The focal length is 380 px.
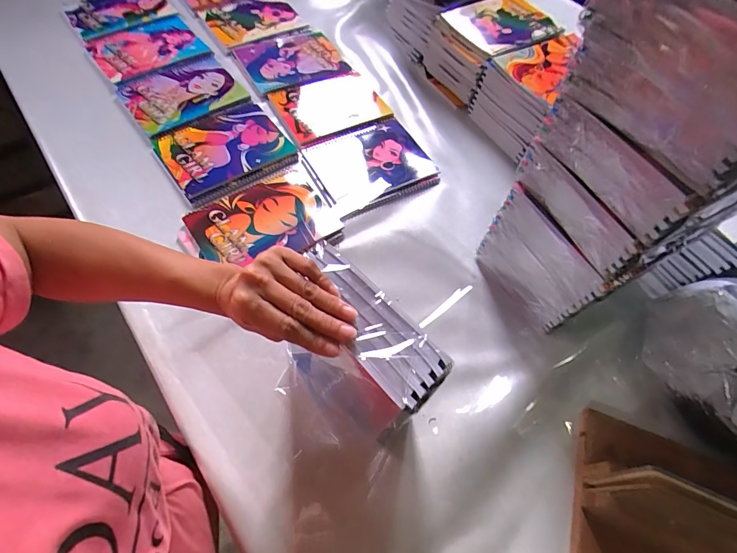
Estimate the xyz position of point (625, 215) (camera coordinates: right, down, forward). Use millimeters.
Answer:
(231, -55, 340)

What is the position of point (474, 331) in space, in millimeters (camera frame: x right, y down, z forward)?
(150, 77, 530)

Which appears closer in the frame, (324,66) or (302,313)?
(302,313)

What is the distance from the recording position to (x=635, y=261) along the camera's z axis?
364 mm

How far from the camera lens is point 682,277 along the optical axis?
1.777ft

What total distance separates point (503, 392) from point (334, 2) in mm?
926

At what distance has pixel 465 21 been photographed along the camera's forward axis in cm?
67.3

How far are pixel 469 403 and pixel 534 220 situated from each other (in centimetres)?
23.4

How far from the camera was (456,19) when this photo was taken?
684 mm

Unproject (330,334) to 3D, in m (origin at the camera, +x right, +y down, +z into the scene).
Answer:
(-0.030, 0.045, 0.292)

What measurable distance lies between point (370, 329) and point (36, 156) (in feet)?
4.271

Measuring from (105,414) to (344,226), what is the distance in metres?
0.414

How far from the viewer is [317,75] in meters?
0.727

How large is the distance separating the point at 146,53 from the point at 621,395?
98.5cm

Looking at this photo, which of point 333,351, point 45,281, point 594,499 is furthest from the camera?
point 594,499

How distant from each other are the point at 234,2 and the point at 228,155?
46.9 centimetres

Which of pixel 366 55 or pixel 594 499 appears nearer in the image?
pixel 594 499

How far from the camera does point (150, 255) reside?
33.6 cm

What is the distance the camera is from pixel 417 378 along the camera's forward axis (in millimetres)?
290

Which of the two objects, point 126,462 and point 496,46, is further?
point 496,46

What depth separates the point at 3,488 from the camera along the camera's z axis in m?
0.175

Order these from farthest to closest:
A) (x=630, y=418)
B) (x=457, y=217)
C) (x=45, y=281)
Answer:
(x=457, y=217) → (x=630, y=418) → (x=45, y=281)

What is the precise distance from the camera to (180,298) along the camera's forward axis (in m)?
0.337
